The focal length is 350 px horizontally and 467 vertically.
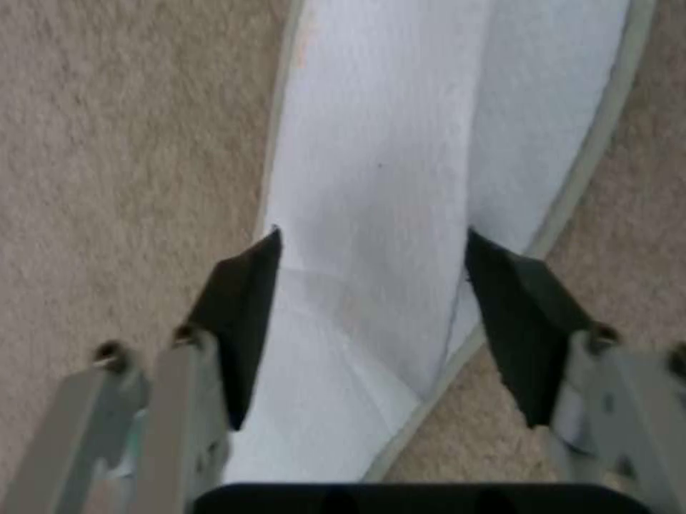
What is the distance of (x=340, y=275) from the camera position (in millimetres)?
145

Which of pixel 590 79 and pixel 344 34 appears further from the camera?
pixel 344 34

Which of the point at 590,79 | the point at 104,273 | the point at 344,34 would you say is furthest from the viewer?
the point at 104,273

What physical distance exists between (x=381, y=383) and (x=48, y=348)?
209mm

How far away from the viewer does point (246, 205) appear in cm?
14.4

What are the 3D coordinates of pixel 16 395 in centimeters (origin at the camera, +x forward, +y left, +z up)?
(23.0, 22.4, -7.2)

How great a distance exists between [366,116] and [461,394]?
0.086m

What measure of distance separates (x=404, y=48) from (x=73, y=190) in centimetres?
17.3

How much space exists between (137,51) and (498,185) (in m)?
0.153

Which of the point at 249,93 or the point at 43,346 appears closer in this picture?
the point at 249,93

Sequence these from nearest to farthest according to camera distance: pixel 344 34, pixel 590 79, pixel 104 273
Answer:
pixel 590 79, pixel 344 34, pixel 104 273

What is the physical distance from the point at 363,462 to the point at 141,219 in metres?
0.135

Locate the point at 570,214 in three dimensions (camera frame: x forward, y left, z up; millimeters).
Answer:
(112, -75, 10)

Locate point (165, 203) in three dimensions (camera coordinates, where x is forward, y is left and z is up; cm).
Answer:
(15.7, 8.3, 1.7)

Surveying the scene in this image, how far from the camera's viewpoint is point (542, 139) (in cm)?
11.2

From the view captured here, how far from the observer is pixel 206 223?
152mm

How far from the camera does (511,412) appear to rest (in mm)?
124

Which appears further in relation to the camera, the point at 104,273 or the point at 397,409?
the point at 104,273

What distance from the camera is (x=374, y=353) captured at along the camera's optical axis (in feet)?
0.471

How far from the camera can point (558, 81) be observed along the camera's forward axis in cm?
10.7

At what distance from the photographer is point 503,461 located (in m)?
0.128

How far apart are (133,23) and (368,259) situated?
125 millimetres

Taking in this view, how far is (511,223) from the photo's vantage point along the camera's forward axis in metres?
0.121
